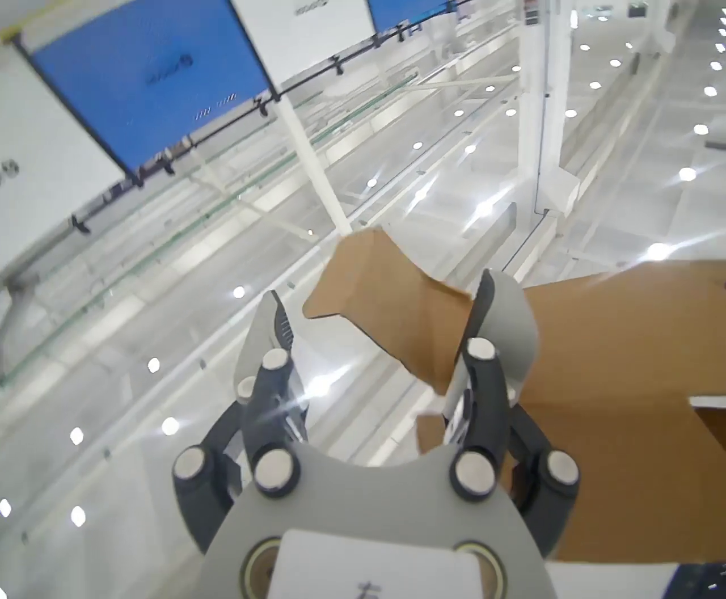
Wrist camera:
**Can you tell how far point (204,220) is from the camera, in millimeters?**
around 4470 millimeters

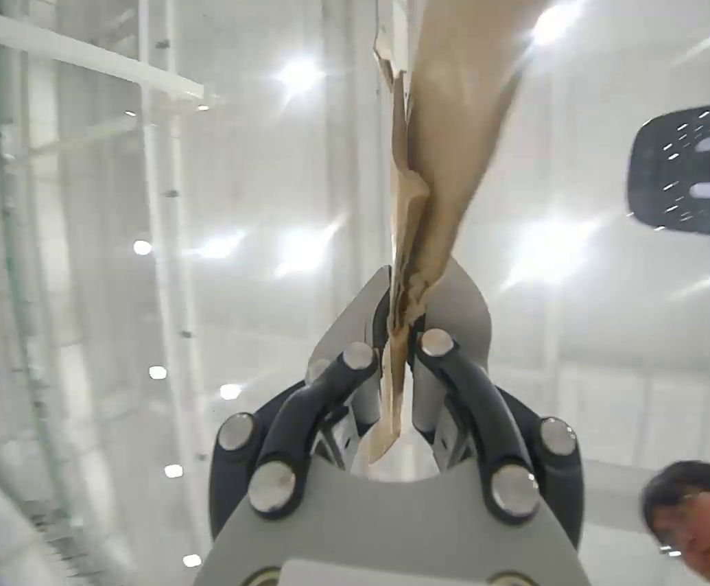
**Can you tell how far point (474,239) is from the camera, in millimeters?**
around 2485 millimeters

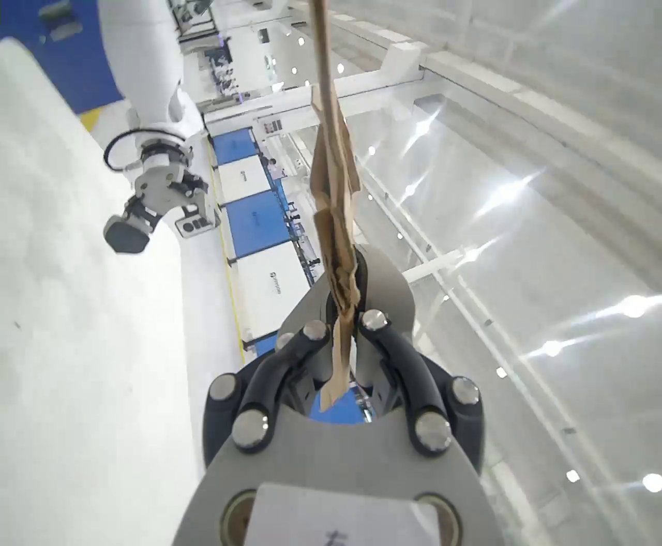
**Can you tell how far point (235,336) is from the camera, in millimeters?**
around 3272 millimeters

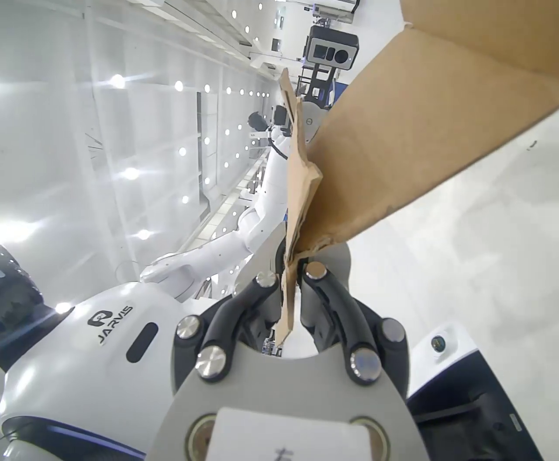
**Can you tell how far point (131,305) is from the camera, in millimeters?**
around 347 millimeters

